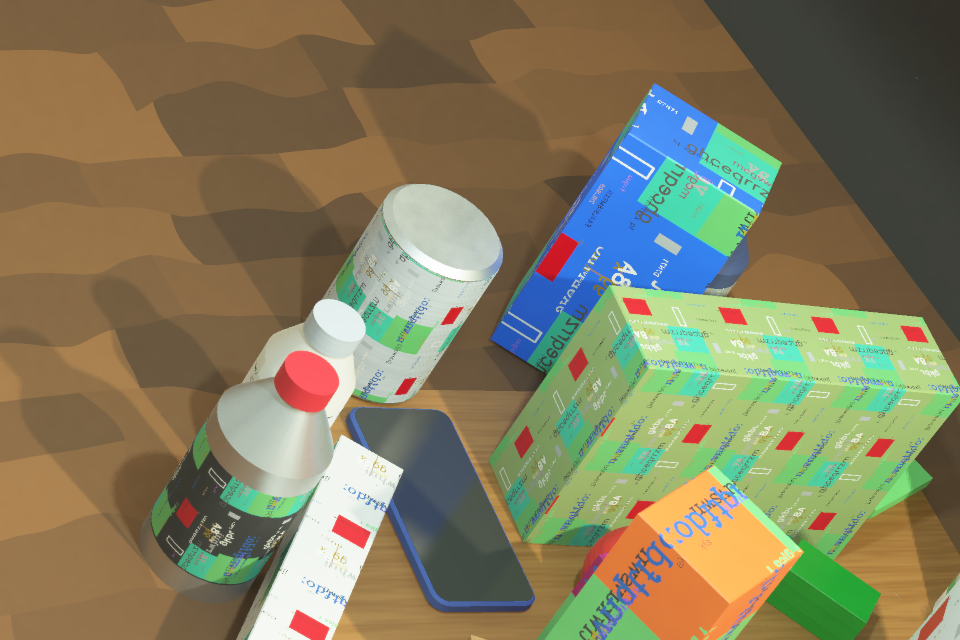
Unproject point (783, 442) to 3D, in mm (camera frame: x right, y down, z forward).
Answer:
(170, 68, 2014)

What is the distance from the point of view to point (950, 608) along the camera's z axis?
192.3 cm

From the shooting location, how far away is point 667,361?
1929 millimetres

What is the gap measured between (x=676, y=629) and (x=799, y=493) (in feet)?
1.066

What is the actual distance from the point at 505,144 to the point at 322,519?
1.537 ft

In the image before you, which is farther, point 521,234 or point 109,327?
point 521,234

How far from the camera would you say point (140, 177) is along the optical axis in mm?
2078

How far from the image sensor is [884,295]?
235.3cm

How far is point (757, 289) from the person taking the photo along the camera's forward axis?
229.0 centimetres

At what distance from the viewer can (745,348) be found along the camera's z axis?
197.1 cm

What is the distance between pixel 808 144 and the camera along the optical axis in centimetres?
243.9

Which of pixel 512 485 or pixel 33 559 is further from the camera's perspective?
pixel 512 485

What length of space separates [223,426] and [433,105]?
0.509 meters

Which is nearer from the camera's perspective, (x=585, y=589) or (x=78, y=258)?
(x=585, y=589)

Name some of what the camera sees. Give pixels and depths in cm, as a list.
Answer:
- block (824, 596): 205.2 cm
- box (728, 405): 196.8 cm

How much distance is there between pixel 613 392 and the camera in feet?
6.375

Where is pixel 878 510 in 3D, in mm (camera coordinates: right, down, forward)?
(240, 115, 2169)

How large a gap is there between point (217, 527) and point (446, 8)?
0.619m
